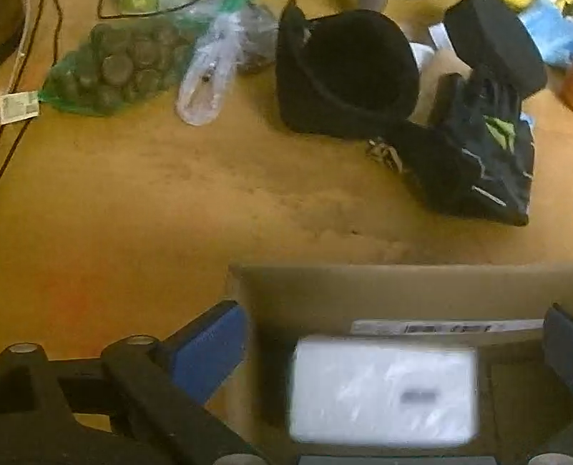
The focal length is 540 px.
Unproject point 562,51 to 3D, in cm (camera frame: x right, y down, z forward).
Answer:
(31.3, -20.8, 52.8)

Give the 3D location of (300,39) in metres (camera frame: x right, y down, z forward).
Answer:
(0.007, -0.150, 0.400)

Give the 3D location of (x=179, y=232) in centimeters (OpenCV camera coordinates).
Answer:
(-8.7, 0.1, 42.7)

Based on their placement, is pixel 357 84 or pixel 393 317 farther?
pixel 357 84

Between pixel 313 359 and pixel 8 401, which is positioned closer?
pixel 8 401

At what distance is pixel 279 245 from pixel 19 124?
0.945ft

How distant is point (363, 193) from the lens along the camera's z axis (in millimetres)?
451

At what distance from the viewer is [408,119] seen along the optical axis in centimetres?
44.0

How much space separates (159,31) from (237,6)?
0.089 m

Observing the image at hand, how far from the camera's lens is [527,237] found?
0.434 m

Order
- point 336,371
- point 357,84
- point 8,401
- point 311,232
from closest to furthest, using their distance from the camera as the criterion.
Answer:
point 8,401 < point 336,371 < point 311,232 < point 357,84

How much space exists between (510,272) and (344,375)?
3.64 inches

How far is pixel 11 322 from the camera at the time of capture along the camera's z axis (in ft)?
1.254

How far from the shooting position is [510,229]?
438mm

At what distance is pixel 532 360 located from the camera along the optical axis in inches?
13.94

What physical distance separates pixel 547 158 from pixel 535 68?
9.3 cm

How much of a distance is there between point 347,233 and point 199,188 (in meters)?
0.130

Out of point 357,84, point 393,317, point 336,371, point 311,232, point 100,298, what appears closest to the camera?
point 336,371

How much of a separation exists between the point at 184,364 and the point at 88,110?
16.72 inches

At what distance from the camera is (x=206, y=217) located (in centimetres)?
43.6

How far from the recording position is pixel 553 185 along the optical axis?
1.516 ft

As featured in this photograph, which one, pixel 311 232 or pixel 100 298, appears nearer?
pixel 100 298

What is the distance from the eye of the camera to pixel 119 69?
46.1cm
